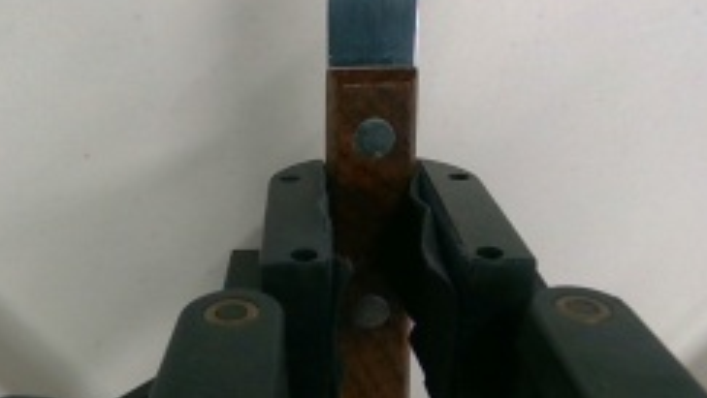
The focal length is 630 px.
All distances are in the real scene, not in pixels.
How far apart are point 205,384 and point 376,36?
54 mm

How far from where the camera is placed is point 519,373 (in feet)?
0.253

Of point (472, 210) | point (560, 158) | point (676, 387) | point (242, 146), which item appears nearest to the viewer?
point (676, 387)

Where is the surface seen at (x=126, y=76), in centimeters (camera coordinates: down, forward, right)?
(-2.0, 10.2, -3.7)

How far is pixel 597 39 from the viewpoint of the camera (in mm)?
131

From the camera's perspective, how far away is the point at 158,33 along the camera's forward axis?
10.3 cm

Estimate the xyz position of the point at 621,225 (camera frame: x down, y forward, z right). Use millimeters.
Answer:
(6, 142, 59)

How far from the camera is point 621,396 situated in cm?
6.0

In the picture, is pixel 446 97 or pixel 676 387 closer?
pixel 676 387

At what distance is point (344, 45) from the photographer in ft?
0.299

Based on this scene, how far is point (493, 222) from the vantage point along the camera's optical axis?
0.283 feet

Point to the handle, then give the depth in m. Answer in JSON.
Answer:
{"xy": [370, 379], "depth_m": 0.097}

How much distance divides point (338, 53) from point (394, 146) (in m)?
0.015

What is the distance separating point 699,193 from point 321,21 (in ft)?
0.318

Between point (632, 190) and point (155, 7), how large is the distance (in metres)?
0.105

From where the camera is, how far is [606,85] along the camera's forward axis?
13.4 centimetres

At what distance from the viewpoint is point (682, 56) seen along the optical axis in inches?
5.48

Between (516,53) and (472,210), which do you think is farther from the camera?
(516,53)
